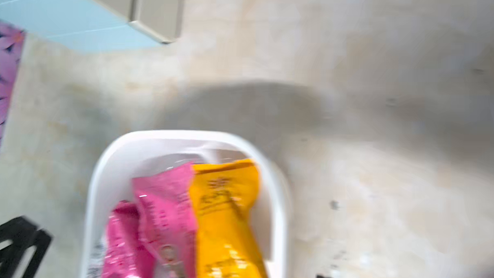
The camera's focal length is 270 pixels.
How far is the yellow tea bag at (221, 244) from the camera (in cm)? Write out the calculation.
Actual size ≈ 4.0 cm
Edges: (195, 246), (255, 242)
Size in the image = √((255 − 195)² + (246 − 242)²) = 60 px
Depth = focal length × actual size ÷ size in the image = 270 × 4.0 ÷ 60 = 18.0 cm
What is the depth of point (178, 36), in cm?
27.4
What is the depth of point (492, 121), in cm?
17.0
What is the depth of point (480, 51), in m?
0.18
